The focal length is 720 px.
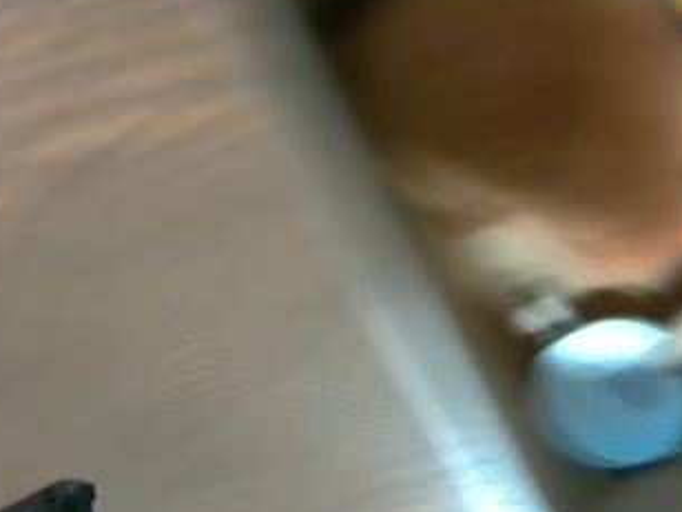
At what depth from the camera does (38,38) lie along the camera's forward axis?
0.290 meters

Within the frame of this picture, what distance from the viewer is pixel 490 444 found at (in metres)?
0.148

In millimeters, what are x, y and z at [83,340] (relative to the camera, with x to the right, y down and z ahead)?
(-99, 33, 292)

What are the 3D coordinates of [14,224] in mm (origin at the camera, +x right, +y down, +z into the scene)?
(-126, -12, 297)

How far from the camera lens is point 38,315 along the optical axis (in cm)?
29.7

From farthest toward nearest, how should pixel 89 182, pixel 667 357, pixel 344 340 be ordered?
pixel 89 182 > pixel 344 340 > pixel 667 357

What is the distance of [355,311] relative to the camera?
0.263 metres

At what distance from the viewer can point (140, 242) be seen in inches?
11.18

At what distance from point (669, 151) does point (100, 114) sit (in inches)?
8.19

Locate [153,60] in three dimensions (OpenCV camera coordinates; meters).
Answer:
(-0.068, -0.072, 0.279)

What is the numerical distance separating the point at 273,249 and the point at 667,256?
14.1 centimetres

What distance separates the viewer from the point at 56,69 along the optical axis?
0.949 ft

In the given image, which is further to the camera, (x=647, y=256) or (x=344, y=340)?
(x=344, y=340)

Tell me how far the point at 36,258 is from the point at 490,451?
0.213 m

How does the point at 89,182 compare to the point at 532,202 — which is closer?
the point at 532,202

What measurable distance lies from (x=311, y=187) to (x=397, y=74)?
0.085 meters

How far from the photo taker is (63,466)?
297 mm

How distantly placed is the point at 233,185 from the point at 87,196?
2.32 inches

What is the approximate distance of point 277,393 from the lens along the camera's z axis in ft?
0.895

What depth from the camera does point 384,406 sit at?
0.862ft

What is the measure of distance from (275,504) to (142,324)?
0.279 ft

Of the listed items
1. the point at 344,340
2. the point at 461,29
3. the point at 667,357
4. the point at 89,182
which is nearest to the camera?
the point at 461,29
